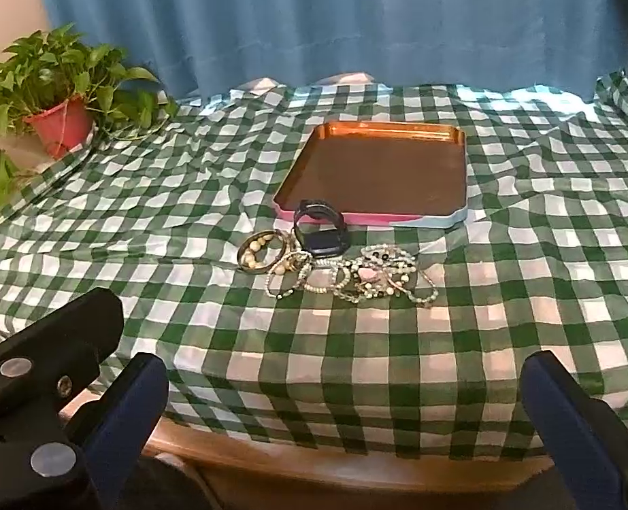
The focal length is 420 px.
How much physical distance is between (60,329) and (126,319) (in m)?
0.407

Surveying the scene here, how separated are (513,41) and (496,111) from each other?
142 mm

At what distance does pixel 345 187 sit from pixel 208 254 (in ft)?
0.686

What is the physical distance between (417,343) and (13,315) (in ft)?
1.766

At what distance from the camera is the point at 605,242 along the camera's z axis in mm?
419

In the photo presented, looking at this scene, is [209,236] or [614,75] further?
[614,75]

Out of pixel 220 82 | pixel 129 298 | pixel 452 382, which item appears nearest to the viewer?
pixel 452 382

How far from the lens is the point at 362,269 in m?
0.447

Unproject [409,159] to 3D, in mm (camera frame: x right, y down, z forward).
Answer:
(144, -144, 611)

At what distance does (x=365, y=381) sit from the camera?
1.165 feet

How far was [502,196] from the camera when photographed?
0.506m

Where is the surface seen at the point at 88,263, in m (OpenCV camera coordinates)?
(-0.325, 0.016, 0.540)

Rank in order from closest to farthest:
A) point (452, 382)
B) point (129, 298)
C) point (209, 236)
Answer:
point (452, 382), point (129, 298), point (209, 236)

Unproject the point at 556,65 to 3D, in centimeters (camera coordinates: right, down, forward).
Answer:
(46.2, -36.2, 64.7)

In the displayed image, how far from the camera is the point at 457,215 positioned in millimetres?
472

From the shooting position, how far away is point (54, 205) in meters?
0.672

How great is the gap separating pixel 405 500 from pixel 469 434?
1.446 feet

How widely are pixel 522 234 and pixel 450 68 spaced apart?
1.406 feet

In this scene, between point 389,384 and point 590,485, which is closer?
point 590,485

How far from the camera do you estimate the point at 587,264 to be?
400 millimetres

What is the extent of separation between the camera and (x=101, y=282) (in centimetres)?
50.7

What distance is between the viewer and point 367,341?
1.272 ft

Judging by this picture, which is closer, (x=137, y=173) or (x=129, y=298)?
(x=129, y=298)
